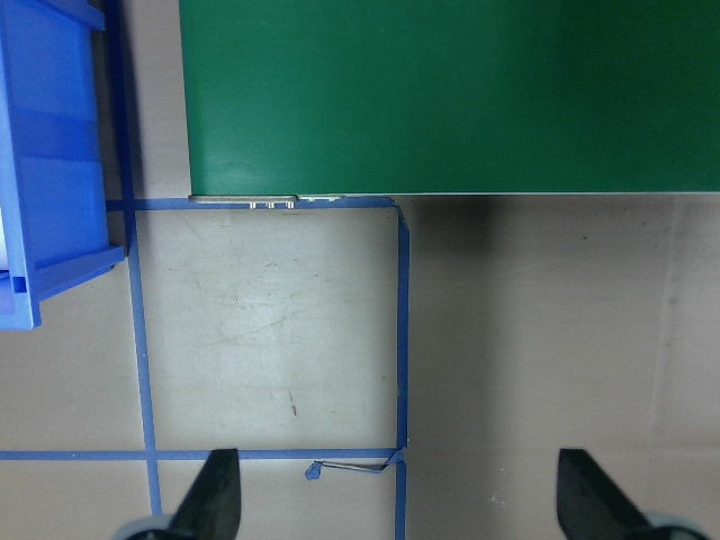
Would you say the point at (237, 101) or the point at (498, 272) is farther from the camera?

point at (498, 272)

Find the depth of the point at (605, 198). Give it in inches.

17.9

Quick check: how far is the point at (498, 272) from the point at (190, 343)? Give it in inches.

11.3

how far the point at (605, 198) from the point at (340, 363)
Give it in inches.

11.0

What is the depth value of the point at (587, 417)? Give it in inches.

19.5

Report the depth value at the point at (295, 410). Give it in inches.

19.4

For this image, determine the depth of the point at (340, 363). Give it in inches.

19.1

